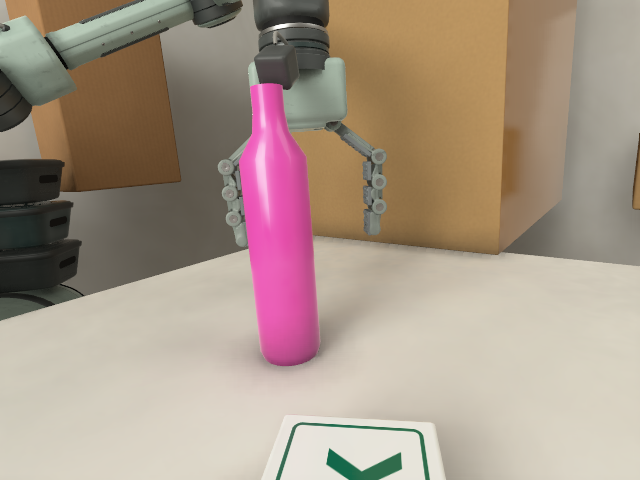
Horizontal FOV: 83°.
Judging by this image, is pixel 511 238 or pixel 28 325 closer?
pixel 28 325

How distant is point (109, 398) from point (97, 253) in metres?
1.121

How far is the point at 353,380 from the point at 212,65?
151.6 centimetres

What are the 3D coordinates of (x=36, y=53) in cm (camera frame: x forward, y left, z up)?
(46.2, 36.1, 23.8)

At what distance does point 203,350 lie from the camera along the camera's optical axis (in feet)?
0.984

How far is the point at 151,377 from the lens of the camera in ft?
0.873

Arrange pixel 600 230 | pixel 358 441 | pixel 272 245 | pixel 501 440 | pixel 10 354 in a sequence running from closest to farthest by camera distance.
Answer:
1. pixel 358 441
2. pixel 501 440
3. pixel 272 245
4. pixel 10 354
5. pixel 600 230

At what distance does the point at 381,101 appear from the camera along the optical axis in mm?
568

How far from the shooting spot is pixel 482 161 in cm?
49.1

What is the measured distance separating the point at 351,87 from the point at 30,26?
0.441 meters

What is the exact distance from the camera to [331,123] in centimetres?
33.1

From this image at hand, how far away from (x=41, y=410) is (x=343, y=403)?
0.197m

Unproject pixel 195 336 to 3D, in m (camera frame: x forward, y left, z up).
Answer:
(0.326, 0.112, -0.087)

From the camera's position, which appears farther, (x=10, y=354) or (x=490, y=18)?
(x=490, y=18)

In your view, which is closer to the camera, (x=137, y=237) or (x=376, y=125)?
(x=376, y=125)

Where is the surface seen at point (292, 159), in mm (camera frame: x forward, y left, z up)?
(239, 18, 53)

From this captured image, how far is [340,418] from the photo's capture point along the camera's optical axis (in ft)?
0.504

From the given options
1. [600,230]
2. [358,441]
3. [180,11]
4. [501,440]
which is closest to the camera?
[358,441]

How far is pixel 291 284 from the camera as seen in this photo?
254 mm

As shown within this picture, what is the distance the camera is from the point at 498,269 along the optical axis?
0.447 m

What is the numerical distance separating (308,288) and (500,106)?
1.229 feet

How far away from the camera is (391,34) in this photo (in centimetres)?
53.5

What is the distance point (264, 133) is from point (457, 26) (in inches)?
15.10
